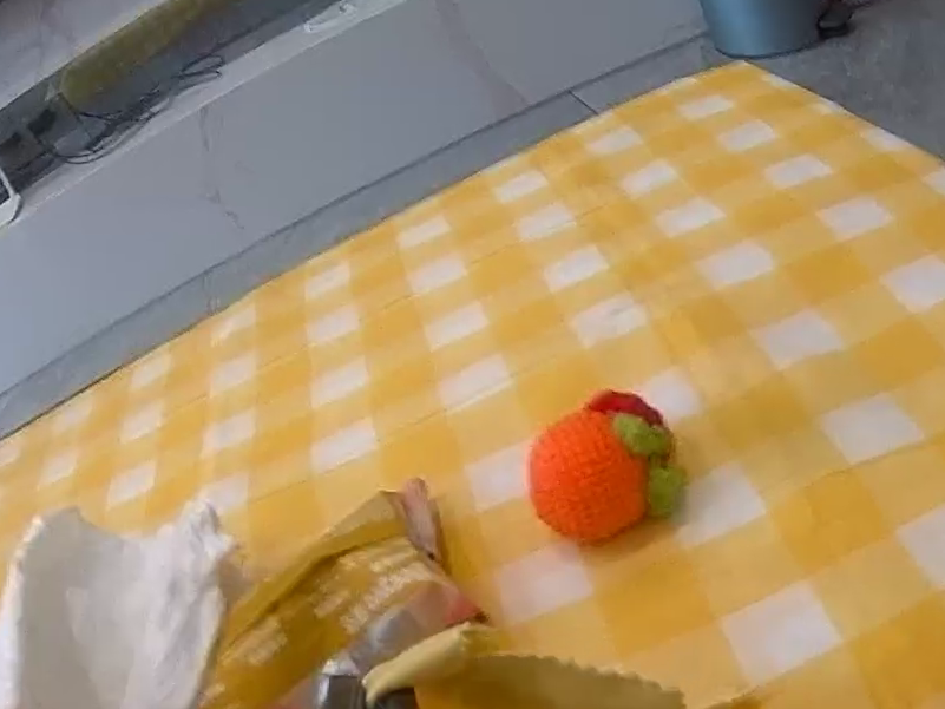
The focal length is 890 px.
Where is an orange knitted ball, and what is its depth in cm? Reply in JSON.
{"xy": [585, 477], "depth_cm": 27.0}
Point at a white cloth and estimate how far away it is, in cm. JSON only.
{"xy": [100, 642], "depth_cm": 29.3}
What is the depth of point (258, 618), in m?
0.282
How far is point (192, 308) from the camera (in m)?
1.616
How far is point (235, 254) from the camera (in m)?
1.696
